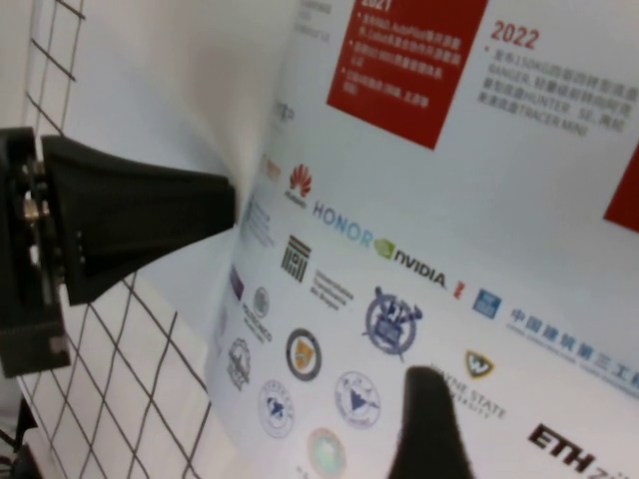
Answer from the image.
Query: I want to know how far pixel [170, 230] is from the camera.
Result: 253 millimeters.
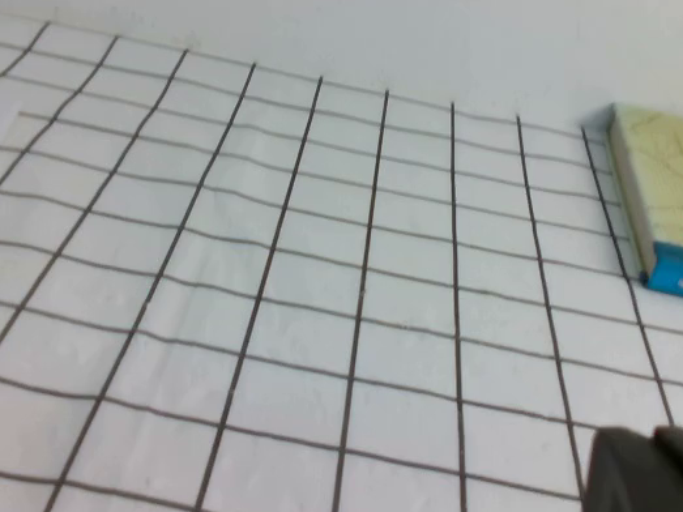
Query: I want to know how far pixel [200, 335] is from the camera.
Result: 356 millimeters.
